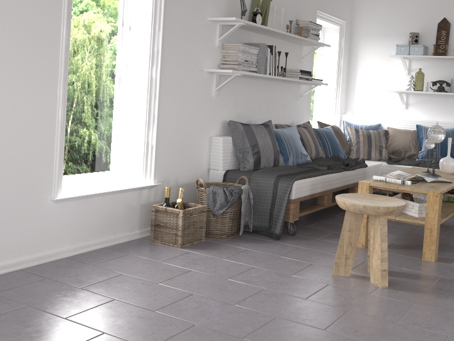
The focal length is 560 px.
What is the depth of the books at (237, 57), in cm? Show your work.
Edges: (223, 56), (257, 57)
True size ≈ 29.1 cm
Size in pixels = √((257 - 223)² + (57 - 56)²) = 34 px
Depth = focal length × true size / size in pixels = 560 × 29.1 / 34 = 479.3 cm
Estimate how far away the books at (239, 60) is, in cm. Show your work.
Edges: (221, 60), (256, 61)
True size ≈ 29.7 cm
Size in pixels = √((256 - 221)² + (61 - 60)²) = 35 px
Depth = focal length × true size / size in pixels = 560 × 29.7 / 35 = 475.2 cm
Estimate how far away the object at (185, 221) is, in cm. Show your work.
Edges: (187, 202), (187, 245)
True size ≈ 29.8 cm
Size in pixels = 245 - 202 = 43 px
Depth = focal length × true size / size in pixels = 560 × 29.8 / 43 = 388.1 cm
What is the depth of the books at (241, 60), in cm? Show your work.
Edges: (222, 59), (257, 61)
True size ≈ 29.6 cm
Size in pixels = √((257 - 222)² + (61 - 59)²) = 35 px
Depth = focal length × true size / size in pixels = 560 × 29.6 / 35 = 473.6 cm
